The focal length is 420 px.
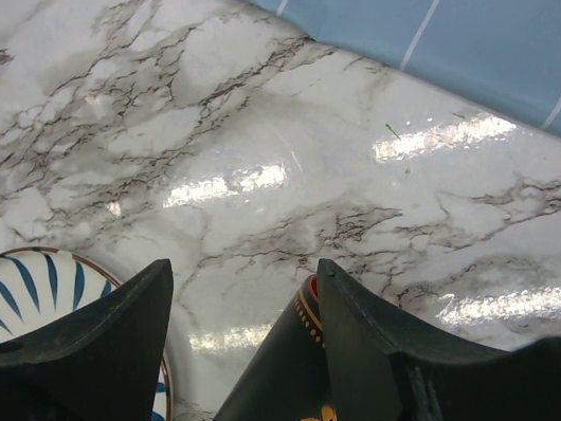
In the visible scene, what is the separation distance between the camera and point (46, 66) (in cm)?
30.3

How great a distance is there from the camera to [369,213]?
0.844 ft

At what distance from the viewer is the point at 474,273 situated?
0.807 ft

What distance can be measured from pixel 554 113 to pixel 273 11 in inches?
6.55

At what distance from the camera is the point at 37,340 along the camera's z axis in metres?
0.077

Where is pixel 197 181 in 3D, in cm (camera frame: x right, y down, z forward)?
(-5.7, -2.0, 28.0)

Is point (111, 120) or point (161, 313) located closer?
point (161, 313)

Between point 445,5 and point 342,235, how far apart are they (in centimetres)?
14.5

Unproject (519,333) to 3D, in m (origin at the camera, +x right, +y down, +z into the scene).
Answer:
(0.137, 0.071, 0.242)

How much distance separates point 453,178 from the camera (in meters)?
0.247

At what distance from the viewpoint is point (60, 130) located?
0.302 m

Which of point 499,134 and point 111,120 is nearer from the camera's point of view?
point 499,134

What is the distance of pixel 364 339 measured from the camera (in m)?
0.083

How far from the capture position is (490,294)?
0.245 metres

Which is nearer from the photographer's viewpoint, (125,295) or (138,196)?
(125,295)

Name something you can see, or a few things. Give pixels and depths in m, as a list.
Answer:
- black mug (268, 415): 0.179 m

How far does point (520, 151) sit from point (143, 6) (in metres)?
0.259

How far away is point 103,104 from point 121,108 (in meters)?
0.015
